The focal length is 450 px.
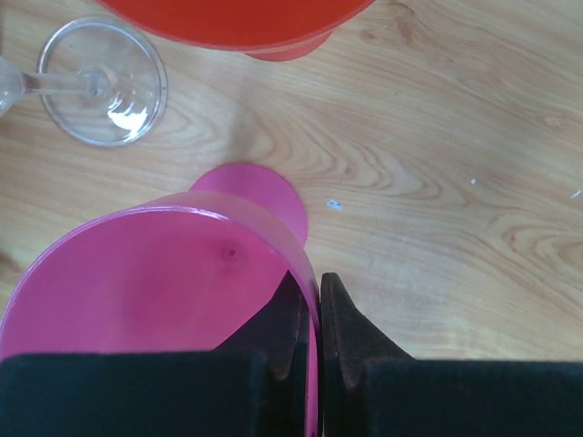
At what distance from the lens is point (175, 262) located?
153 millimetres

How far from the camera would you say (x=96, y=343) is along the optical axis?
13.7cm

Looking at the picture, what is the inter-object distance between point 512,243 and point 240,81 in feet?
0.614

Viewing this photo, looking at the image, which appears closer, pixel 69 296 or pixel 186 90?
pixel 69 296

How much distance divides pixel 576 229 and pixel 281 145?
7.34 inches

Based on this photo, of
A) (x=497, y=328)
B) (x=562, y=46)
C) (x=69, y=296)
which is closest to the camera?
(x=69, y=296)

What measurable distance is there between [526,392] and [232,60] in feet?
0.784

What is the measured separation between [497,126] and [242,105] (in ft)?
0.474

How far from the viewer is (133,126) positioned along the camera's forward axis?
254 mm

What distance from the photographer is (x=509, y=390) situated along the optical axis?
3.1cm

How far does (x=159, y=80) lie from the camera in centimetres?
24.7

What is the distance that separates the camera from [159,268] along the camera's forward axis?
15.1cm

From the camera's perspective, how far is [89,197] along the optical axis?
26.7cm

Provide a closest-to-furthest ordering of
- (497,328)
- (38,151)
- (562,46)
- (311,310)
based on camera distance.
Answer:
(311,310)
(562,46)
(38,151)
(497,328)

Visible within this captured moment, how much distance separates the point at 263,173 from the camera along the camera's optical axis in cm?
25.7

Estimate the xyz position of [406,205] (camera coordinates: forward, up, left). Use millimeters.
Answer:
(262, 8, -68)

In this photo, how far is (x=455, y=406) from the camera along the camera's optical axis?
0.031m

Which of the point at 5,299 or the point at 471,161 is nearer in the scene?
the point at 471,161

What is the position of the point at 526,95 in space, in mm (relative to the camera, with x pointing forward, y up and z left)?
(243, 69, -132)

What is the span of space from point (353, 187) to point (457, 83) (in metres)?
0.081

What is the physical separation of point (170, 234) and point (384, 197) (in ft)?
0.486

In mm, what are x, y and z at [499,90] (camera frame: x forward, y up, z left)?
(242, 71, -116)

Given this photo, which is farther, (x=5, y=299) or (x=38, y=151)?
(x=5, y=299)
